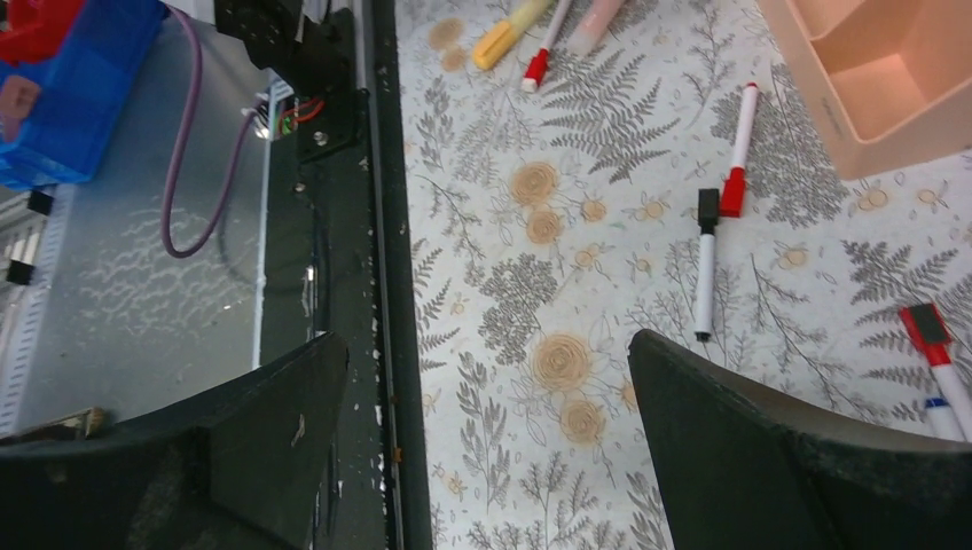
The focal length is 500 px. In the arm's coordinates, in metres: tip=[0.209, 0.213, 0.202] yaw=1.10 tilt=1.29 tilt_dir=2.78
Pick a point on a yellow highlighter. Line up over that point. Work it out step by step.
Yellow highlighter: at (498, 40)
Where the gripper would land: (602, 419)
Gap right in the picture ≈ -0.060 m
Gap up in the picture ≈ 0.336 m
Picture right, in the arm's axes = (cos(yaw), sin(yaw)) = (cos(1.10), sin(1.10)) = (0.454, 0.891)
Picture up, in the arm's axes = (-sin(yaw), cos(yaw)) = (-0.891, 0.454)
Move = gap right × picture right + gap up × picture up = -0.060 × (0.454, 0.891) + 0.336 × (-0.891, 0.454) = (-0.327, 0.099) m
Target = tip + move = (0.209, 0.213) + (-0.327, 0.099) = (-0.118, 0.312) m
Length of the move = √((-0.327)² + 0.099²) = 0.342 m
Lined up before the move (within 0.02 m)? 0.342 ≥ 0.02, so no
